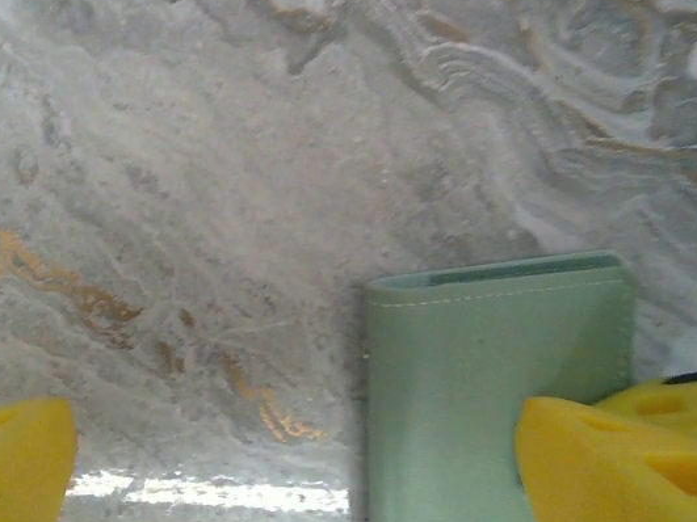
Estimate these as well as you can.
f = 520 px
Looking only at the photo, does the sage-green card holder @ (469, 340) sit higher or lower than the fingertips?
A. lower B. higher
B
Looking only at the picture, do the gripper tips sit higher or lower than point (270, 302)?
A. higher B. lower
B
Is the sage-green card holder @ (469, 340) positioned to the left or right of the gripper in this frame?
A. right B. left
A
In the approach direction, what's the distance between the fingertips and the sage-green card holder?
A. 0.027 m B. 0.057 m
A
